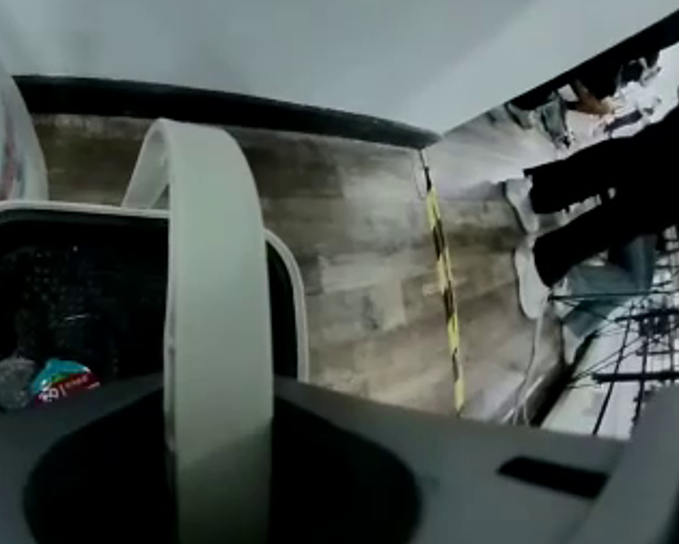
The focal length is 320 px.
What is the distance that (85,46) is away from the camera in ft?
0.810

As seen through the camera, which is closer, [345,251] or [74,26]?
[74,26]

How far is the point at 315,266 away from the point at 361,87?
1.190ft

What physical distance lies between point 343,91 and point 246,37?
24.4 centimetres

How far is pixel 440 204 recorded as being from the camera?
103.9 cm

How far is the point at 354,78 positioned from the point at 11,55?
1.741ft

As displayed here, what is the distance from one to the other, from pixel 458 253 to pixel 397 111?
53.5 centimetres

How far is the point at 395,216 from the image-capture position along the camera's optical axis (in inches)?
34.65

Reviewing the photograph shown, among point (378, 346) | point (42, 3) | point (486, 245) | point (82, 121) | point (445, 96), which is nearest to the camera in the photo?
point (42, 3)

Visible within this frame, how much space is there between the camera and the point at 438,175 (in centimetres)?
105.1

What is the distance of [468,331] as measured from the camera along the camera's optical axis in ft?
3.599

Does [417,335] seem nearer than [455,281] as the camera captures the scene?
Yes

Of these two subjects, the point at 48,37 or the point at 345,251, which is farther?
the point at 345,251

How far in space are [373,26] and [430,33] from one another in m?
0.100

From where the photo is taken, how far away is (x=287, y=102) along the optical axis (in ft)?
1.769

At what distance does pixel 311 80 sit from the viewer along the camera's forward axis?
49.1cm

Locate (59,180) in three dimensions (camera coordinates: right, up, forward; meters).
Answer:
(-0.418, 0.131, 0.356)

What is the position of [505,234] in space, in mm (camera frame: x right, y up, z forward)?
(674, 131, 1363)

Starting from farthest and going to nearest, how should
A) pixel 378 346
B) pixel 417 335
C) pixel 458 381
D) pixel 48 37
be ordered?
pixel 458 381 > pixel 417 335 > pixel 378 346 > pixel 48 37

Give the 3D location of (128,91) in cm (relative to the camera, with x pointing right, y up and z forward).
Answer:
(-29.8, 26.8, 36.1)

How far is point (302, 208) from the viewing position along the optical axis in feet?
2.239

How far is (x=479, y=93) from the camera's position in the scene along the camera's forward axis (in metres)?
0.688

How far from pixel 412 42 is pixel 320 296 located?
1.627ft
